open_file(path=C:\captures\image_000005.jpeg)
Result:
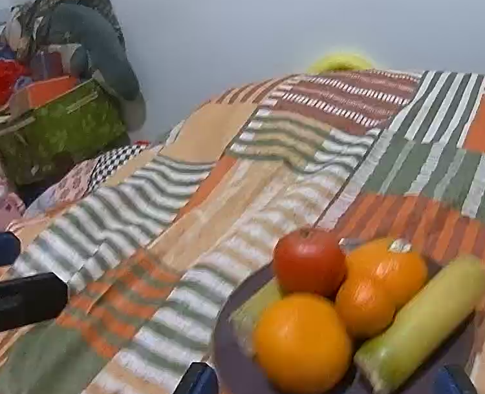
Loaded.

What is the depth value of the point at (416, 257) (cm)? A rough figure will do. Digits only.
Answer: 26
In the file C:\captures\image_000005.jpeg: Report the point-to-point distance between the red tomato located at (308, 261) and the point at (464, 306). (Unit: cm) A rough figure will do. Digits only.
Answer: 11
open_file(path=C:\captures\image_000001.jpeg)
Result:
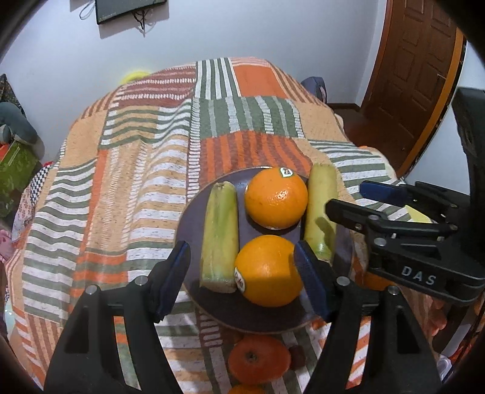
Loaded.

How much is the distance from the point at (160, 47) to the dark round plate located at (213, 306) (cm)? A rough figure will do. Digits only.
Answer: 122
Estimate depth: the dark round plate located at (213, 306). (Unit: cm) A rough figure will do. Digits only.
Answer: 15
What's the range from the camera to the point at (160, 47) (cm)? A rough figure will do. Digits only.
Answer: 74
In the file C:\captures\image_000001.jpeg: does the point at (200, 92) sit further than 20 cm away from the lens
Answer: Yep
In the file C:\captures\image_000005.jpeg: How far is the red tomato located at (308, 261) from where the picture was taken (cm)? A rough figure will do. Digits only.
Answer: 25
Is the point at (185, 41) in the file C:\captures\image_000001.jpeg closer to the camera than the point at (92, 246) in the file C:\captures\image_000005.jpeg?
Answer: Nope
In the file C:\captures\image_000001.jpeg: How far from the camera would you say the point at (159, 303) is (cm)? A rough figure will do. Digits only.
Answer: 6
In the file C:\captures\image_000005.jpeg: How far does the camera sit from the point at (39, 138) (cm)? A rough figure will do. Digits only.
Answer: 141
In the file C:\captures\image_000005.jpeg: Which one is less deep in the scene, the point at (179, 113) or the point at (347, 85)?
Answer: point at (347, 85)
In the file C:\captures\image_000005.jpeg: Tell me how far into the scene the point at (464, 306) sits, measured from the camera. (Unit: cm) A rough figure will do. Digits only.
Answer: 22
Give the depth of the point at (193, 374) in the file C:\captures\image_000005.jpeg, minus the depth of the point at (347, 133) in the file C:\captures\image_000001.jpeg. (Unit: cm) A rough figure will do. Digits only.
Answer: -131
